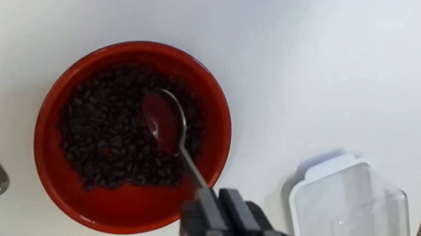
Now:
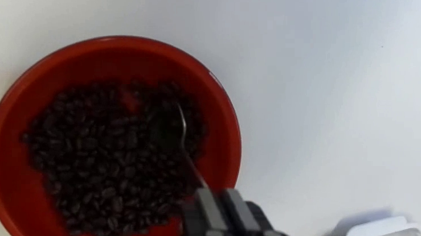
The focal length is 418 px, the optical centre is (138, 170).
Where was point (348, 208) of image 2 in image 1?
[304, 153]
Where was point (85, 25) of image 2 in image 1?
[57, 28]
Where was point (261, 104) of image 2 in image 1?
[213, 73]
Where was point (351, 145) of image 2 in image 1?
[297, 98]
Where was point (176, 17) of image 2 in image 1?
[129, 11]
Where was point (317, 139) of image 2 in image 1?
[265, 96]
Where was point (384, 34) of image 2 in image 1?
[307, 1]
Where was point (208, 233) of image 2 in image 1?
on the gripper
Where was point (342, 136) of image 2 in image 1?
[287, 91]
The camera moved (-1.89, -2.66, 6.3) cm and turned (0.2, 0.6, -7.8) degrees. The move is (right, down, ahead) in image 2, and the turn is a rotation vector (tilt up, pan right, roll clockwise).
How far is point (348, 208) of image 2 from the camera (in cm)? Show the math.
Match in image 1: (304, 153)
Lens distortion: small
Without the rotation = (304, 153) rotated by (-0.2, -0.6, 7.8) degrees = (300, 177)
Shift in x = 300 - 348 = -48 px
Pixels from centre = 300 - 138 = 162 px
Depth = (focal length * move right - pixels from centre * move ahead) / shift = (418 * (-1.89) - 162 * 6.3) / (-48) = (-790.02 - 1020.6) / (-48) = -1810.62 / (-48) = 37.7 cm
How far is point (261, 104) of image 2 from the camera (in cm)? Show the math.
Match in image 1: (213, 73)
Lens distortion: small
Without the rotation = (213, 73) rotated by (-0.2, -0.6, 7.8) degrees = (221, 85)
Shift in x = 221 - 261 = -40 px
Pixels from centre = 221 - 138 = 83 px
Depth = (focal length * move right - pixels from centre * move ahead) / shift = (418 * (-1.89) - 83 * 6.3) / (-40) = (-790.02 - 522.9) / (-40) = -1312.92 / (-40) = 32.8 cm
